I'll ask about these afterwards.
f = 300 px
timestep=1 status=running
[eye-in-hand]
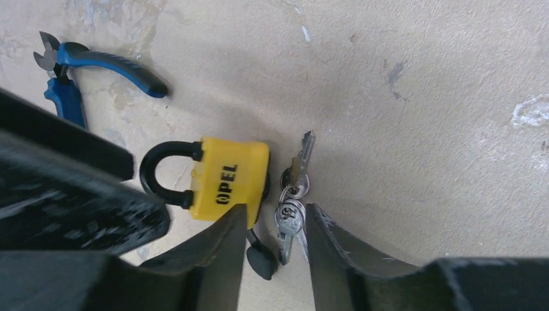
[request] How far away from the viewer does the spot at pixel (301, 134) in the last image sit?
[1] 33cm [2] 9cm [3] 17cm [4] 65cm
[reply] [3] 17cm
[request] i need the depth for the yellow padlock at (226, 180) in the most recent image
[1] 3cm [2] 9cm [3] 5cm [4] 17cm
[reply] [4] 17cm
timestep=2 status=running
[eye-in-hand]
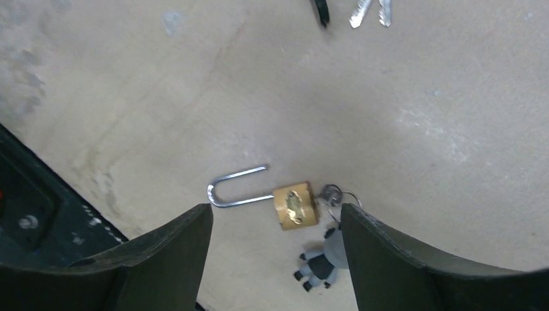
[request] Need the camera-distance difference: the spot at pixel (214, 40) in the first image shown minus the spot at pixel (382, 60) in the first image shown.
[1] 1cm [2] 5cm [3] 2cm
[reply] [2] 5cm
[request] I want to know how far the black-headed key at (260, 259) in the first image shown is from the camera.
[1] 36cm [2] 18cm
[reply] [2] 18cm
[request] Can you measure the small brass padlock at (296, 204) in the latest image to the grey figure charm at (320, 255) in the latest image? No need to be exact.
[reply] 4cm
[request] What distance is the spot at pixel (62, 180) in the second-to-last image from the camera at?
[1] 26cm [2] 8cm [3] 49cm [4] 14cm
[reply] [2] 8cm
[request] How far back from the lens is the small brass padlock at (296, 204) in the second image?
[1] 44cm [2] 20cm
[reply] [2] 20cm
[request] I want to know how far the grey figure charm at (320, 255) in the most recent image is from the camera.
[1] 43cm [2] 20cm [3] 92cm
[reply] [2] 20cm
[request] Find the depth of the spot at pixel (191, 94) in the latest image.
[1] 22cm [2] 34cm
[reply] [1] 22cm
